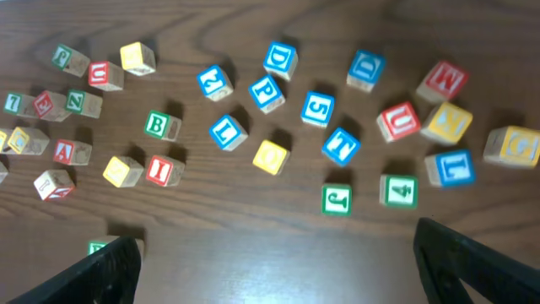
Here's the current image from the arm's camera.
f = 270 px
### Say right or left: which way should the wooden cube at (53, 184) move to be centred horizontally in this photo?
Right

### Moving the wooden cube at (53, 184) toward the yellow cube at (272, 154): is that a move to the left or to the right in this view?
Right

